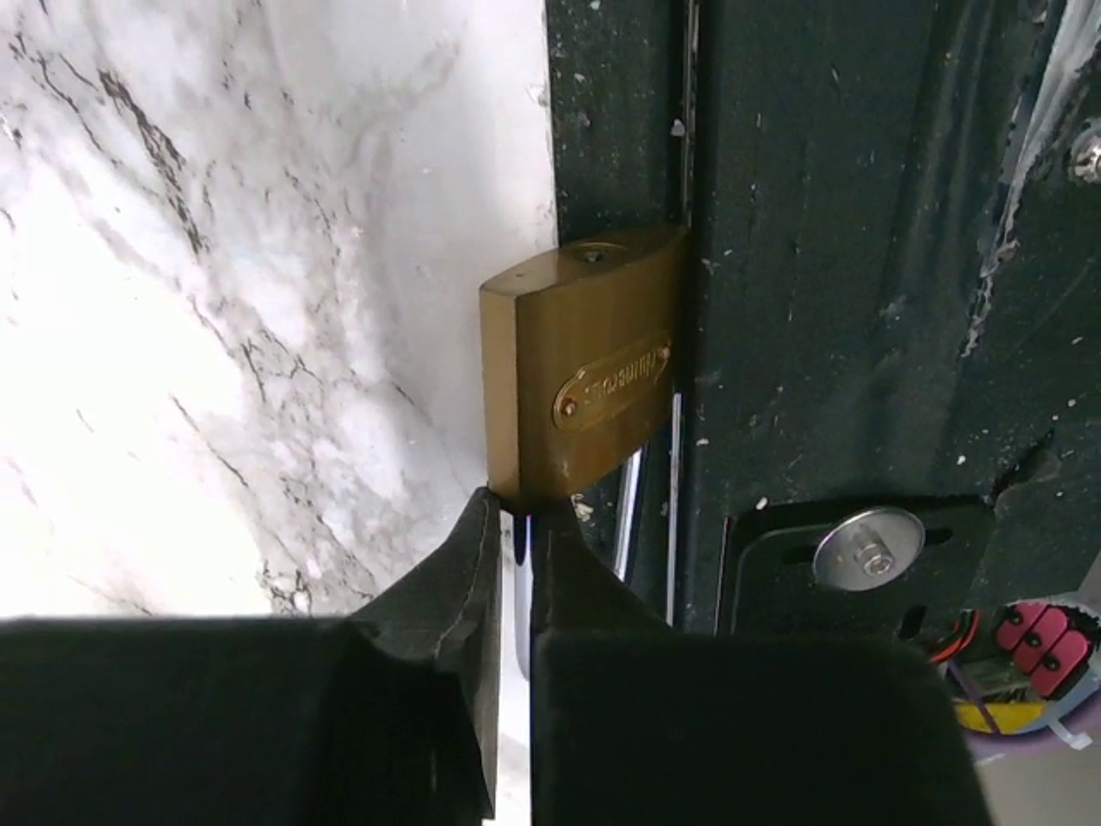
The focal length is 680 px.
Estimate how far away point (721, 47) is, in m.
0.12
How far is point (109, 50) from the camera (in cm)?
10.5
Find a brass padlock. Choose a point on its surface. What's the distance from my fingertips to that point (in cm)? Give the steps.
Where the fingertips would meet: at (526, 506), depth ≈ 14.9 cm
Brass padlock: at (578, 322), depth ≈ 12.4 cm
Ahead = object depth - fingertip depth = 12.4 - 14.9 = -2.5 cm
Right of the fingertips ≈ 1.1 cm
Down from the fingertips ≈ -3.7 cm
Distance = sqrt(ahead^2 + right^2 + down^2) = sqrt((-2.5)^2 + 1.1^2 + (-3.7)^2) = 4.6 cm
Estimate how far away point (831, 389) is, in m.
0.16
